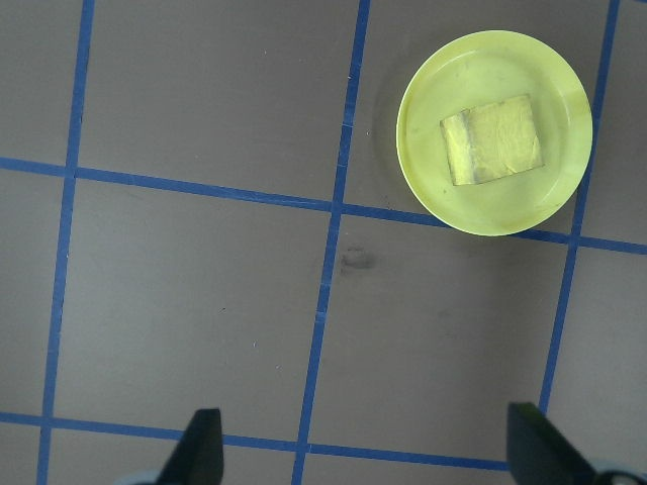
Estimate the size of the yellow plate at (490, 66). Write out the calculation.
Physical span ≈ 18.3 cm
Opposite edges: (494, 31), (494, 234)
Apparent span = 234 − 31 = 203 px
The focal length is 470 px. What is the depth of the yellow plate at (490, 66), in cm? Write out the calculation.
Distance from the camera = focal length × physical span ÷ apparent span = 470 × 18.3 ÷ 203 = 42.4 cm
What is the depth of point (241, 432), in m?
0.46
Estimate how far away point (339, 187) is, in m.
0.44
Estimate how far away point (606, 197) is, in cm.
45.7
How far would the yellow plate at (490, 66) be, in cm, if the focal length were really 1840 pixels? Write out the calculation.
Distance from the camera = focal length × physical span ÷ apparent span = 1840 × 18.3 ÷ 203 = 165.9 cm
